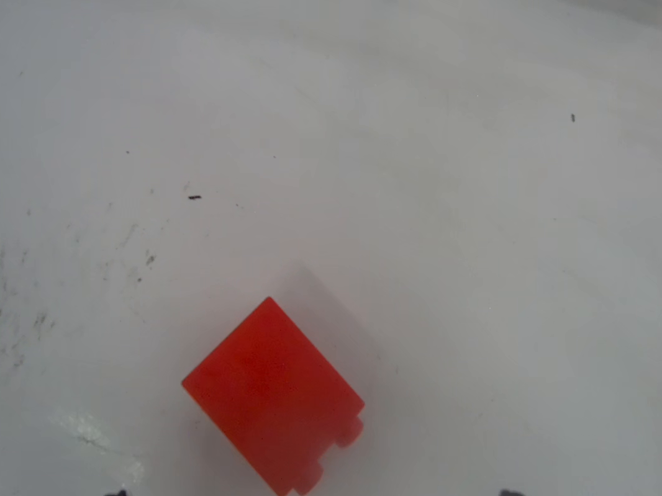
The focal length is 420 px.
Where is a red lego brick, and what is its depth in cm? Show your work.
Position in the image: (276, 396)
Edge pixels: (224, 340), (324, 452)
Span in pixels = √((324 − 224)² + (452 − 340)²) = 150 px
True span ≈ 3.8 cm
Distance from the camera = focal length × true span ÷ span in pixels = 420 × 3.8 ÷ 150 = 10.6 cm
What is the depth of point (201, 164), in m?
0.15
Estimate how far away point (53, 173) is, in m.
0.14
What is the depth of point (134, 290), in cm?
14.0
